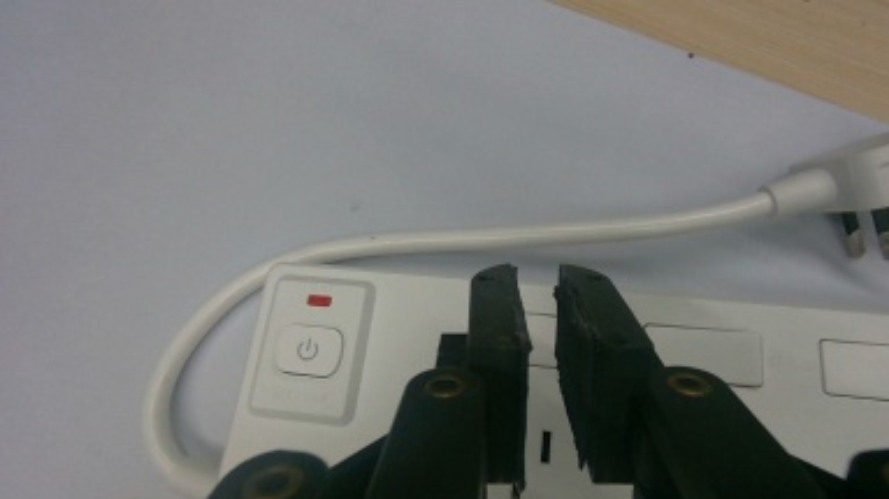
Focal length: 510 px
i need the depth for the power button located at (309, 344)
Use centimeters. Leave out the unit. 13.5
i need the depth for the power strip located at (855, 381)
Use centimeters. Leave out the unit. 12.3
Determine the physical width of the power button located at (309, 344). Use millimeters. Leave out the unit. 12
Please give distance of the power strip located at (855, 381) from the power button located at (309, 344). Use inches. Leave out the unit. 5.5
